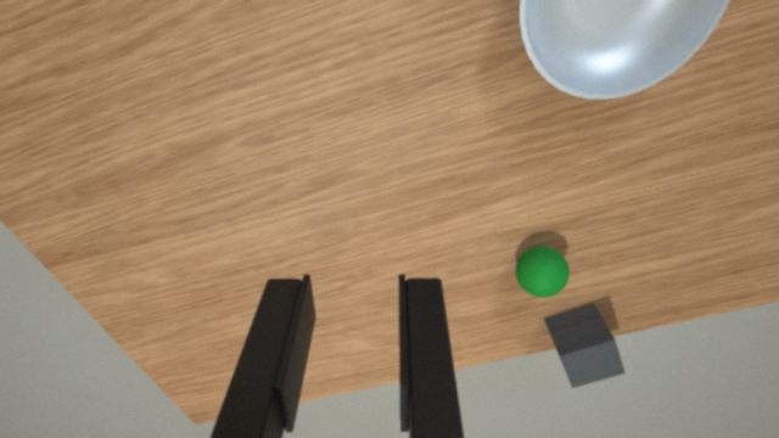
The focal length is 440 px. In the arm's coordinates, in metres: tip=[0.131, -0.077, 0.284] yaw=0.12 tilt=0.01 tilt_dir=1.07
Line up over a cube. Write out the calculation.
Cube: pixel (584, 346)
Going straight down, the gripper lands at: (376, 76)
Gap right in the image ≈ 0.177 m
Gap up in the image ≈ -0.220 m
Image right, in the arm's axes = (cos(yaw), sin(yaw)) = (cos(0.12), sin(0.12)) = (0.993, 0.120)
Image up, in the arm's axes = (-sin(yaw), cos(yaw)) = (-0.120, 0.993)
Move = gap right × image right + gap up × image up = 0.177 × (0.993, 0.120) + (-0.220) × (-0.120, 0.993) = (0.202, -0.197) m
Goal = tip + move = (0.131, -0.077) + (0.202, -0.197) = (0.333, -0.274) m
Distance to move = √(0.202² + (-0.197)²) = 0.282 m
Already lined up (within 0.02 m)? 0.282 ≥ 0.02, so no
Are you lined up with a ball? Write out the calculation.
Ball: pixel (542, 271)
Going straight down, the gripper lands at: (376, 76)
Gap right in the image ≈ 0.129 m
Gap up in the image ≈ -0.142 m
Image right, in the arm's axes = (cos(yaw), sin(yaw)) = (cos(0.12), sin(0.12)) = (0.993, 0.120)
Image up, in the arm's axes = (-sin(yaw), cos(yaw)) = (-0.120, 0.993)
Move = gap right × image right + gap up × image up = 0.129 × (0.993, 0.120) + (-0.142) × (-0.120, 0.993) = (0.145, -0.126) m
Goal = tip + move = (0.131, -0.077) + (0.145, -0.126) = (0.276, -0.203) m
Distance to move = √(0.145² + (-0.126)²) = 0.192 m
Lined up (within 0.02 m)? 0.192 ≥ 0.02, so no
